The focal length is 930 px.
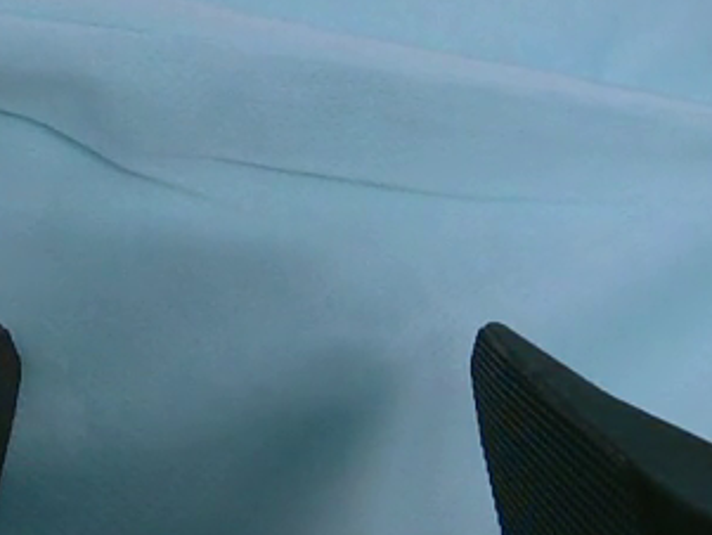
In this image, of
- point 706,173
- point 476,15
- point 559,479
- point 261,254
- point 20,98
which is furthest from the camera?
point 706,173

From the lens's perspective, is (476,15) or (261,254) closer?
(261,254)

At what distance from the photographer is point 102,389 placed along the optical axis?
0.511 feet

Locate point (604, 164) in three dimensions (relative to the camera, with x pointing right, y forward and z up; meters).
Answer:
(0.054, 0.205, 0.022)

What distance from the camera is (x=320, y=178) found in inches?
6.93

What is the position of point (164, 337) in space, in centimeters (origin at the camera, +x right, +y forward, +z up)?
(-3.4, 16.1, -1.2)

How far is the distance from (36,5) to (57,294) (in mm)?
49

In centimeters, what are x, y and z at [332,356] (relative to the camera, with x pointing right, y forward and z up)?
(-0.5, 17.5, -1.7)

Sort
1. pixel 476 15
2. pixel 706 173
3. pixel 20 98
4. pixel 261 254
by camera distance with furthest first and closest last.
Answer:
pixel 706 173 > pixel 476 15 > pixel 261 254 > pixel 20 98

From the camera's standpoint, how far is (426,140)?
0.605 ft

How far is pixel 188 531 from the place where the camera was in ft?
0.53

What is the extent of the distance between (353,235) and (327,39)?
0.04 m

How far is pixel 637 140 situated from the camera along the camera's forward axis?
0.684 feet

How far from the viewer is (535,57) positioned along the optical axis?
0.669 feet

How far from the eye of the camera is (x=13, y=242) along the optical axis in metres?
0.15

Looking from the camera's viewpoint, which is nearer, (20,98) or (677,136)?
(20,98)

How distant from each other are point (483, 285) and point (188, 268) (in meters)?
0.06

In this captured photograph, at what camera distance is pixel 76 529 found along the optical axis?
153 mm

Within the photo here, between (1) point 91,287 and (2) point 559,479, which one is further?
(1) point 91,287

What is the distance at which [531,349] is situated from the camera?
0.14m

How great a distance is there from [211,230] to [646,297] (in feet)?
0.33

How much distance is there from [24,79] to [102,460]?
0.214 feet
